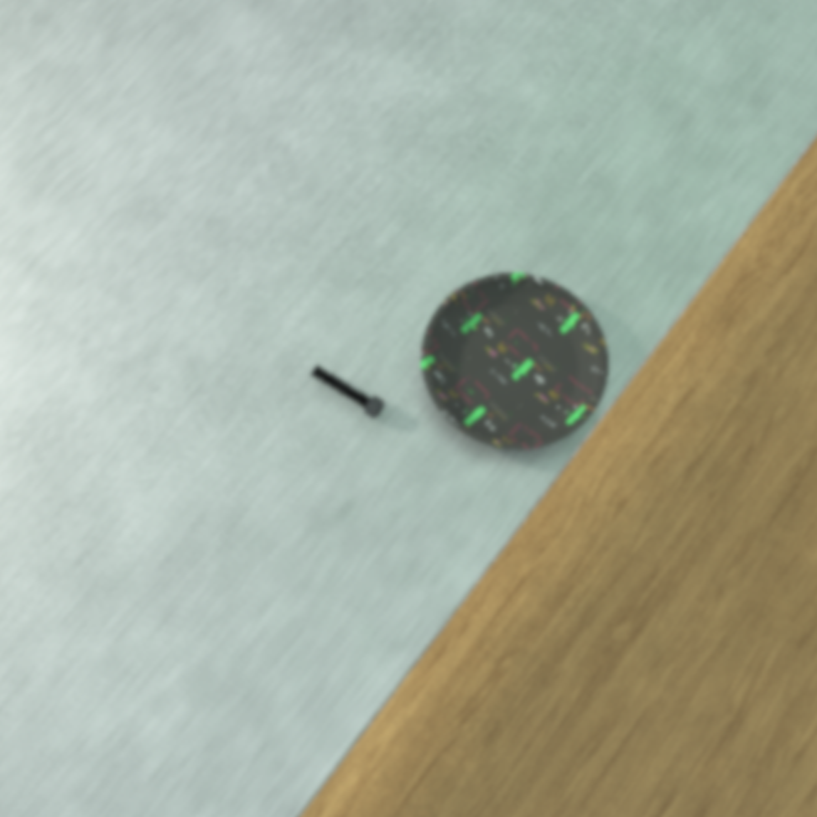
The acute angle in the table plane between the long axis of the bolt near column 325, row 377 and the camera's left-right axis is 32 degrees.
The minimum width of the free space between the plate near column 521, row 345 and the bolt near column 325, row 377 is 31mm.
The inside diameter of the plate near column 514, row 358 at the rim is 126mm.
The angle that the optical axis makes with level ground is 73 degrees.
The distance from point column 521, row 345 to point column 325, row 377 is 145mm.
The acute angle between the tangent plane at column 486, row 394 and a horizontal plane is 0 degrees.
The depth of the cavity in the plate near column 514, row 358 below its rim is 13mm.
